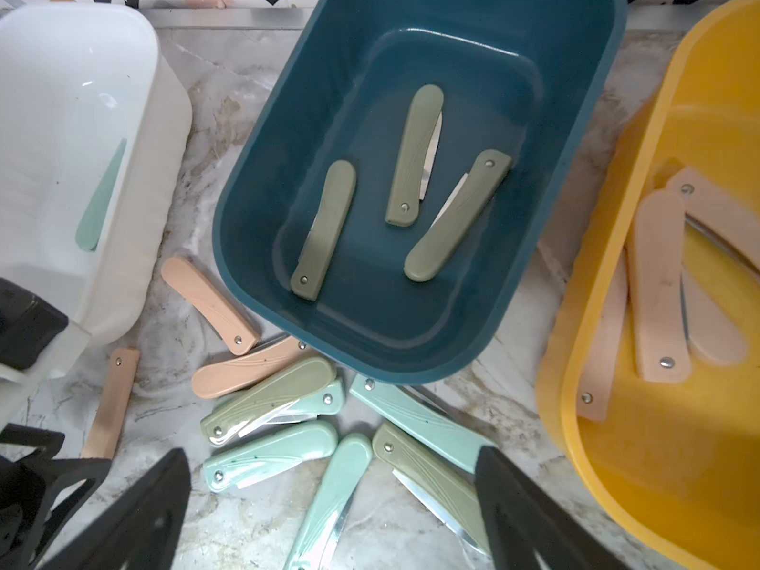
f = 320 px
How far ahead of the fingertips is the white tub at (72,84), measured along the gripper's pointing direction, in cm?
28.9 cm.
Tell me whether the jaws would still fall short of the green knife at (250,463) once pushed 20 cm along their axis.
No.
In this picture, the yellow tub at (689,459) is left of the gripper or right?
Right.
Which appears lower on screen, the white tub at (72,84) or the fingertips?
The fingertips.
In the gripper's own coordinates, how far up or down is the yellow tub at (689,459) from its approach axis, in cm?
7.1 cm down.
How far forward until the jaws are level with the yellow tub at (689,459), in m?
0.056 m.
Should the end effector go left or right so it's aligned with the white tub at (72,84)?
Left.
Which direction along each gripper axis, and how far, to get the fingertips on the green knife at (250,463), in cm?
5.8 cm left / 11.2 cm down / 8.0 cm forward.
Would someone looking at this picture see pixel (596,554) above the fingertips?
No.
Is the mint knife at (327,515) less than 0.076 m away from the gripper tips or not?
No.
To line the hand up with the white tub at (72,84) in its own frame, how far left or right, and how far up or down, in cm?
25.3 cm left / 10.8 cm up.
